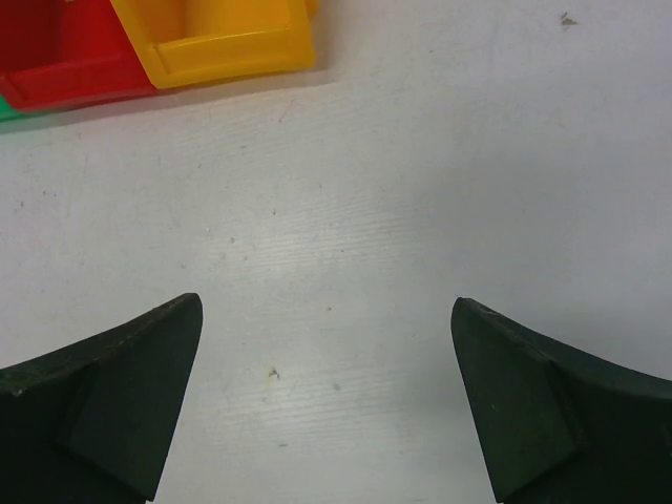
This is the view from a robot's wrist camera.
<question>Need depth of point <29, 361> from the camera.</question>
<answer>About 0.084 m.</answer>
<question>Which is closer: point <582, 365>, point <216, 332>?</question>
<answer>Point <582, 365>.</answer>
<question>Camera distance of point <425, 395>?</question>
<answer>About 0.272 m.</answer>
<question>When you look at this picture and think about how far things are from the camera, which would you say is nearer, point <58, 361> or point <257, 439>?</question>
<answer>Point <58, 361>.</answer>
<question>How far apart, point to point, are point <425, 395> and point <257, 439>?</question>
<answer>About 0.122 m.</answer>
<question>Compute the norm of the vector from point <58, 361> to point <582, 365>.</question>
<answer>About 0.105 m.</answer>
